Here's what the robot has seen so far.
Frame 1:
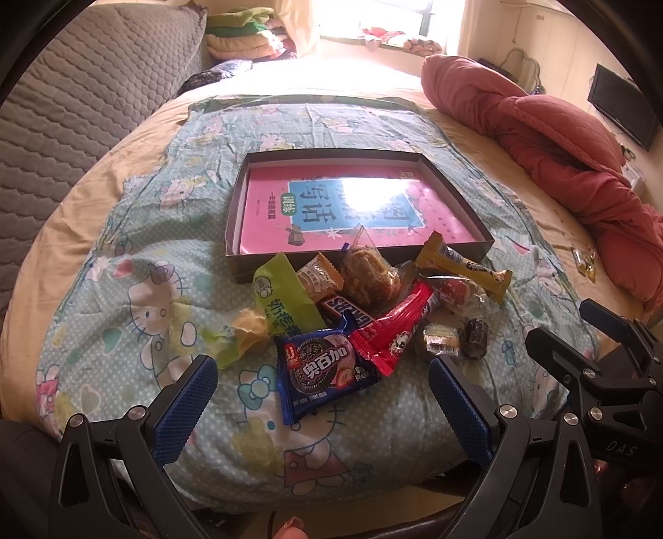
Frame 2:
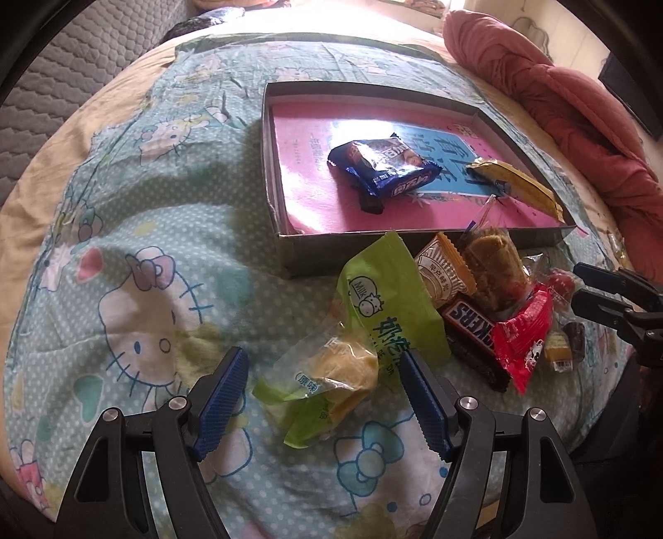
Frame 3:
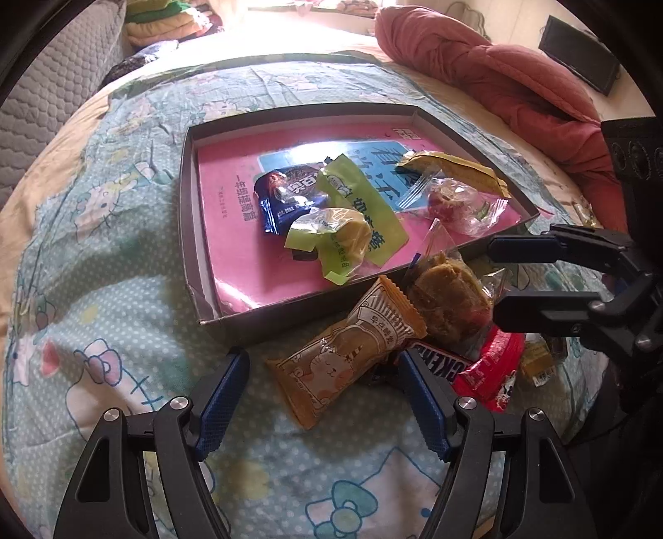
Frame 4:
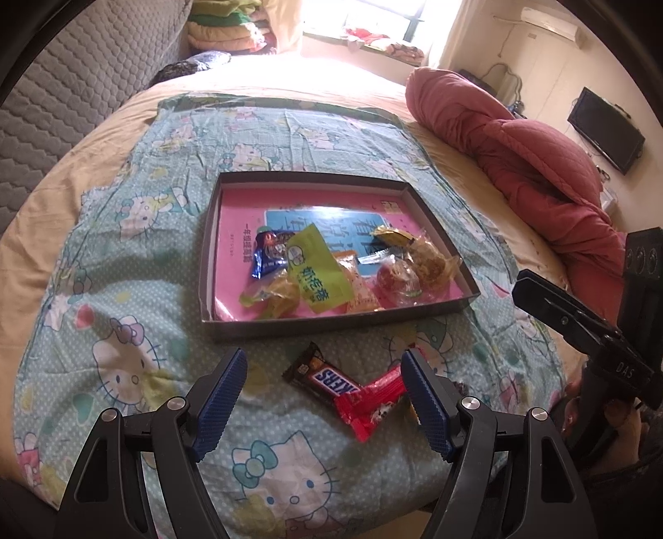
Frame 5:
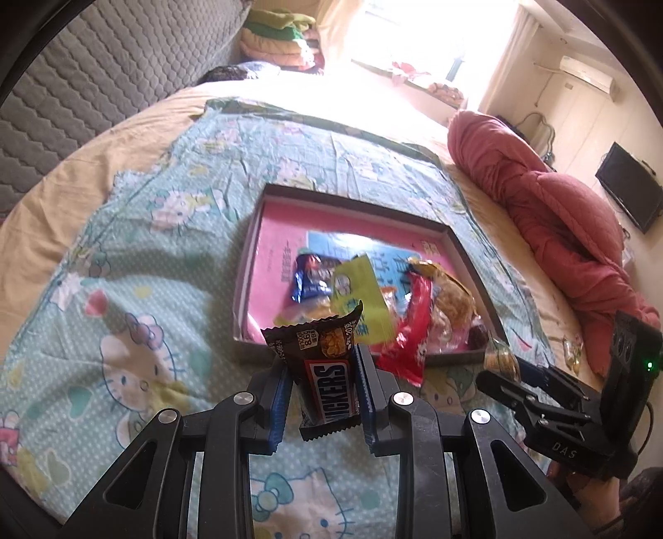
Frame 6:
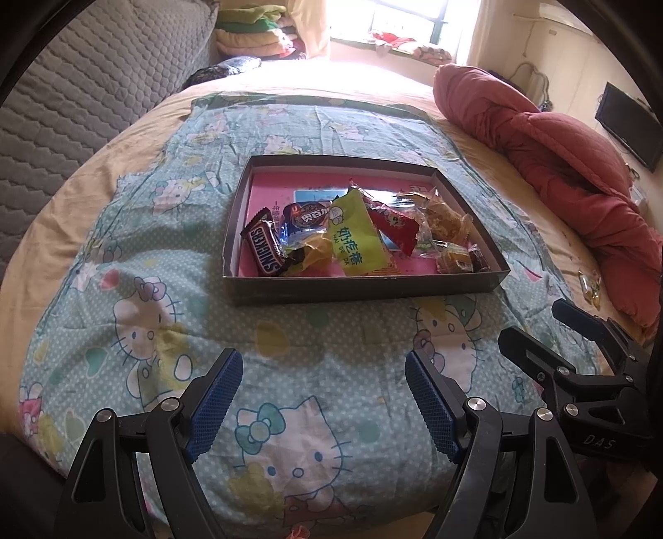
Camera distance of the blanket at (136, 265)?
21.7 cm
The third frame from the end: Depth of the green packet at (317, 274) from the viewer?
22.7 cm
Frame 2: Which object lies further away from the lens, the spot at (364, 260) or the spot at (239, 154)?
the spot at (239, 154)
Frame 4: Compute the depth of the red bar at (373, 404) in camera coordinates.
17.0 cm
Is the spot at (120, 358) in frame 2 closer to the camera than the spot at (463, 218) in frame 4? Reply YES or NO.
YES
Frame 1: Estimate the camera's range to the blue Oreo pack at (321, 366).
17.4 cm
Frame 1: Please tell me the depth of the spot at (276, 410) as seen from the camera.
16.7 cm
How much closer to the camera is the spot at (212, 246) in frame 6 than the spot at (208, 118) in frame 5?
19.4 cm
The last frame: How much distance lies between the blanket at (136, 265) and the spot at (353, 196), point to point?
23.3 cm
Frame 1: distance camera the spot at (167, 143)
42.0 cm
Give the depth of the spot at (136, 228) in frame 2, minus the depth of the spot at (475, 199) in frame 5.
-47.2 cm
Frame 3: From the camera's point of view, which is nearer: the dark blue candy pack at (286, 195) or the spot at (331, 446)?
the spot at (331, 446)
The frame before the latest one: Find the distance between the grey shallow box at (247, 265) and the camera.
23.9 cm
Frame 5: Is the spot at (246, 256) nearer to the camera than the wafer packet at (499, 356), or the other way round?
the wafer packet at (499, 356)
